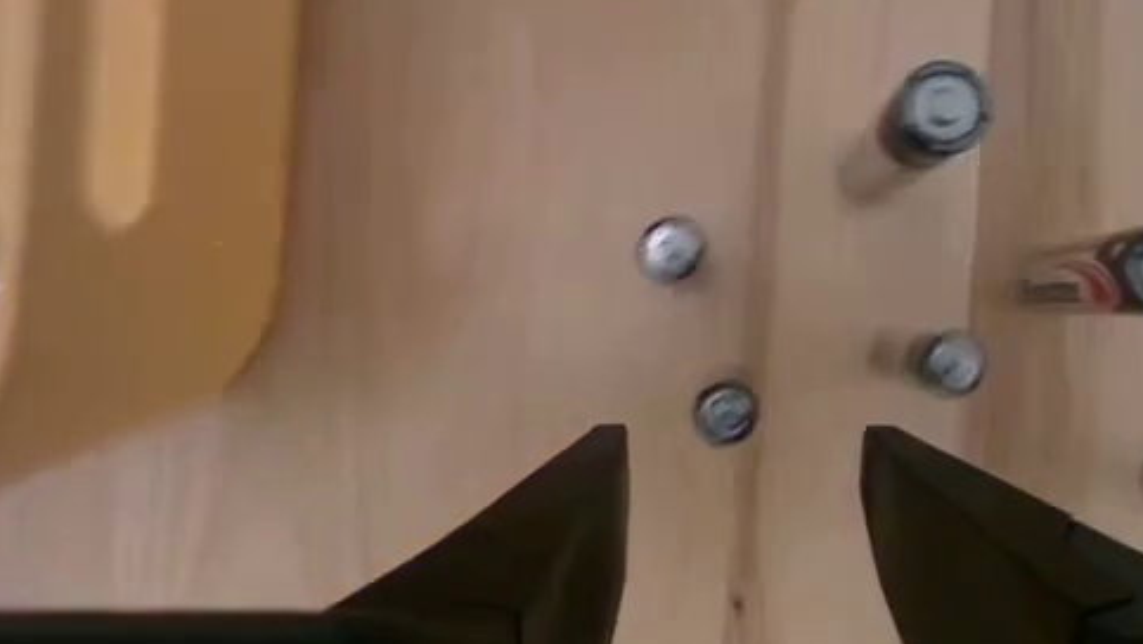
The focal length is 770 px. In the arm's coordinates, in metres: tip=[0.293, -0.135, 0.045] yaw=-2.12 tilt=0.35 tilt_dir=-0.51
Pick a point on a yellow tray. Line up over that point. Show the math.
Yellow tray: at (133, 209)
Where the gripper would land: (737, 427)
Error right in the picture ~ -0.096 m
Error up in the picture ~ 0.040 m
Picture right, in the arm's axes = (cos(yaw), sin(yaw)) = (cos(-2.12), sin(-2.12)) = (-0.522, -0.853)
Picture up, in the arm's axes = (-sin(yaw), cos(yaw)) = (0.853, -0.522)
Move = error right * picture right + error up * picture up = -0.096 * (-0.522, -0.853) + 0.040 * (0.853, -0.522) = (0.084, 0.061) m
Target = tip + move = (0.293, -0.135) + (0.084, 0.061) = (0.377, -0.074) m
Distance to move = sqrt(0.084**2 + 0.061**2) = 0.104 m
Lined up before moving (within 0.02 m)? 0.104 >= 0.02, so no
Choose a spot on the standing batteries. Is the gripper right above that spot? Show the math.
Standing batteries: at (725, 413)
Where the gripper would land: (737, 427)
Error right in the picture ~ -0.002 m
Error up in the picture ~ 0.003 m
Picture right, in the arm's axes = (cos(yaw), sin(yaw)) = (cos(-2.12), sin(-2.12)) = (-0.522, -0.853)
Picture up, in the arm's axes = (-sin(yaw), cos(yaw)) = (0.853, -0.522)
Move = error right * picture right + error up * picture up = -0.002 * (-0.522, -0.853) + 0.003 * (0.853, -0.522) = (0.004, 0.000) m
Target = tip + move = (0.293, -0.135) + (0.004, 0.000) = (0.297, -0.135) m
Distance to move = sqrt(0.004**2 + 0.000**2) = 0.004 m
Lined up (within 0.02 m)? 0.004 < 0.02, so yes
